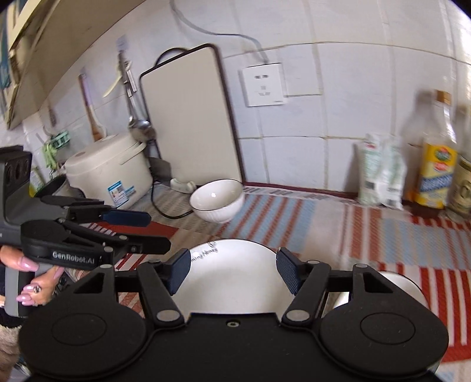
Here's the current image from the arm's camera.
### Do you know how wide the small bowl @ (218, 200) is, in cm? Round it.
Around 11 centimetres, I'd say.

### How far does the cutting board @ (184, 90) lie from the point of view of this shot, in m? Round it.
About 0.48 metres from the camera.

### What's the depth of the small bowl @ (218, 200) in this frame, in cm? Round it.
About 50 centimetres from the camera.

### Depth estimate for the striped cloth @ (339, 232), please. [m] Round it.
0.37 metres, roughly.

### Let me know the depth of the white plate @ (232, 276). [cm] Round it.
Around 34 centimetres.

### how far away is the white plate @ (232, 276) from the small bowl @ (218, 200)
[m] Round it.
Straight line: 0.21 metres.

